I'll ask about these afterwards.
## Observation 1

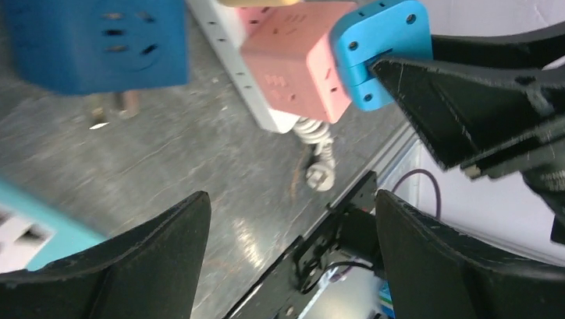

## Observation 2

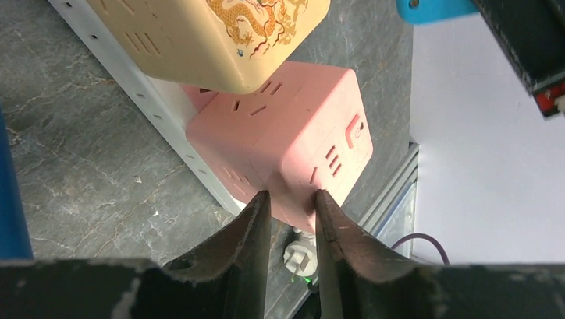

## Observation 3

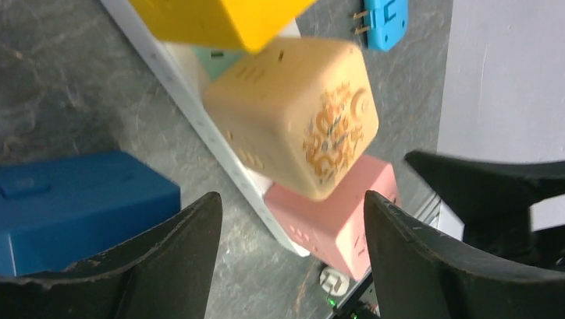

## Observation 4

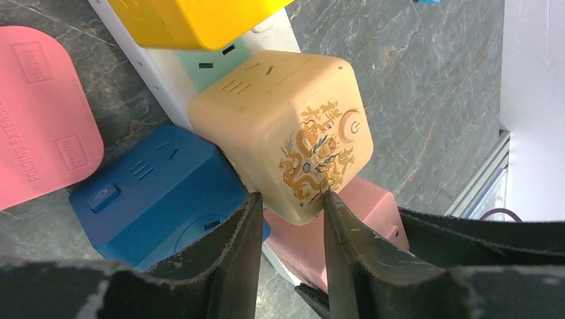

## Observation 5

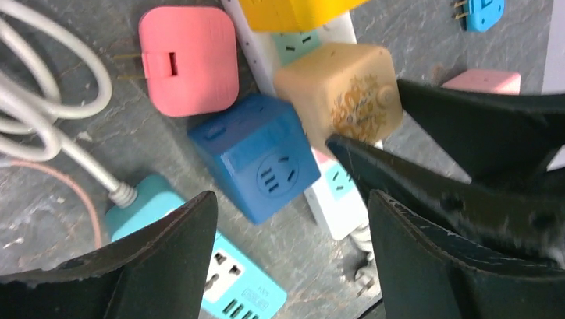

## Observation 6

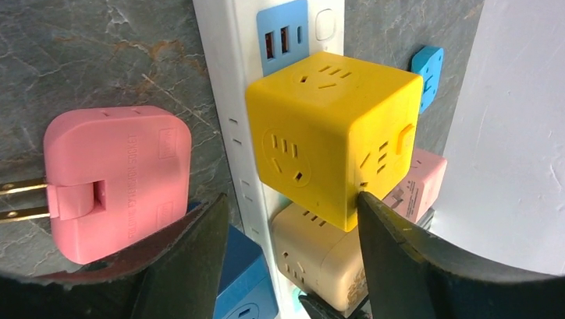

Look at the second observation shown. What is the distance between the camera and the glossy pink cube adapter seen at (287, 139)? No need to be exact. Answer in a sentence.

In camera coordinates, the glossy pink cube adapter seen at (287, 139) has a depth of 13 cm.

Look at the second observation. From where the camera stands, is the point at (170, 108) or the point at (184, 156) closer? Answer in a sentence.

Of the two, the point at (170, 108) and the point at (184, 156), the one nearest the camera is the point at (170, 108).

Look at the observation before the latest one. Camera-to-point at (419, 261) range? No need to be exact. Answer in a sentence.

The estimated depth of the point at (419, 261) from the camera is 9 cm.

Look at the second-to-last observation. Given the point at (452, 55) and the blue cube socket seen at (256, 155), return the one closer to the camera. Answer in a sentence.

Depth-wise, of the point at (452, 55) and the blue cube socket seen at (256, 155), the nearer is the blue cube socket seen at (256, 155).

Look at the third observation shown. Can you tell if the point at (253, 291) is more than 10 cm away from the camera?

Yes

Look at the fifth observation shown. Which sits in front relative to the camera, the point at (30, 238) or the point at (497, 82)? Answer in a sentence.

Looking at the point at (30, 238) and the point at (497, 82), what sits nearer the lens is the point at (30, 238).

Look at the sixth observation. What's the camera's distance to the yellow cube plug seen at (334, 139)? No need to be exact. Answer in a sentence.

The estimated depth of the yellow cube plug seen at (334, 139) from the camera is 13 cm.

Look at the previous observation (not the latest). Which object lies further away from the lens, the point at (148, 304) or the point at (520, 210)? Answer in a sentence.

Between the point at (520, 210) and the point at (148, 304), the one that lies farther from the camera is the point at (520, 210).

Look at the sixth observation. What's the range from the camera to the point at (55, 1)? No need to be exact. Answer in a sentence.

The distance from the camera to the point at (55, 1) is 12 cm.

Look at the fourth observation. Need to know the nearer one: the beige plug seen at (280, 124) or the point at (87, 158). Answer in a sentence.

Measured from the camera, the closer of the beige plug seen at (280, 124) and the point at (87, 158) is the beige plug seen at (280, 124).

